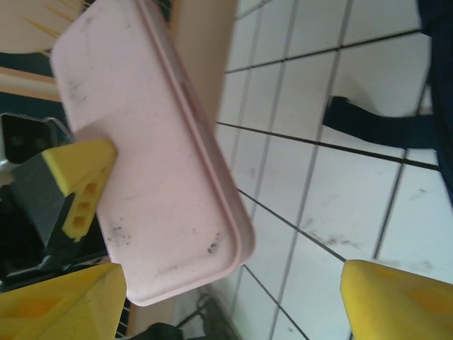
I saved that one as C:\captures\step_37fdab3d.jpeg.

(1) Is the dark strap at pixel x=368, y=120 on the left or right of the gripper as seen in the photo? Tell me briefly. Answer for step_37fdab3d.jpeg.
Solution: Right, I think.
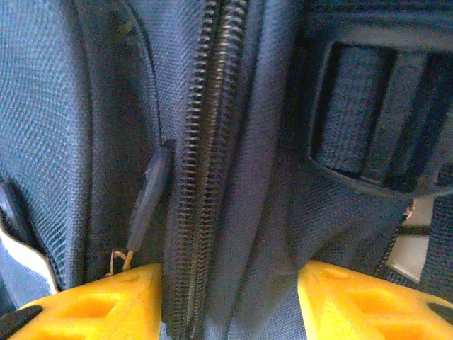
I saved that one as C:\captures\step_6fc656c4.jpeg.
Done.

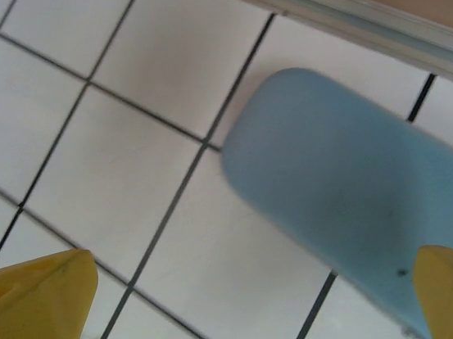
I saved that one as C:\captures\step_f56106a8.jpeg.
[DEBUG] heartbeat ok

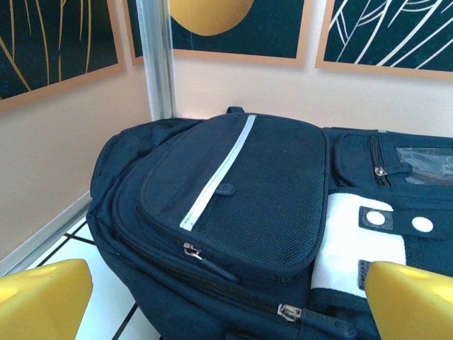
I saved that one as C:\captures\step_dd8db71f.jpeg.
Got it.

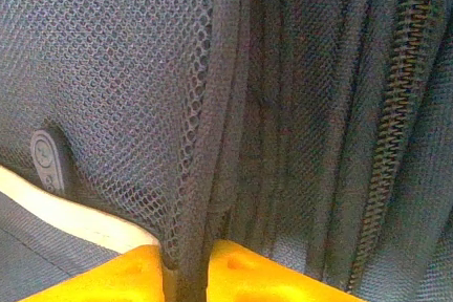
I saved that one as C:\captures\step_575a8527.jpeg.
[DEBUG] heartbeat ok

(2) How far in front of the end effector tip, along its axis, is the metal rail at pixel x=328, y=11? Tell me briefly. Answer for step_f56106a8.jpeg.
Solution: Estimated 14 centimetres.
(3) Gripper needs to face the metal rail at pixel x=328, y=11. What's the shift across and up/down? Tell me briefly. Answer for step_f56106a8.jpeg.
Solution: It needs 5 centimetres right and 6 centimetres up.
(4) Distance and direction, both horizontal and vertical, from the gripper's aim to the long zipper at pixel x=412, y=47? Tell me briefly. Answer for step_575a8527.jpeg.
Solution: Jog 4 centimetres right and 5 centimetres up.
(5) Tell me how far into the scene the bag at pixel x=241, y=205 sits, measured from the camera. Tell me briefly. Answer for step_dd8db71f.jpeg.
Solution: Roughly 23 centimetres from the viewpoint.
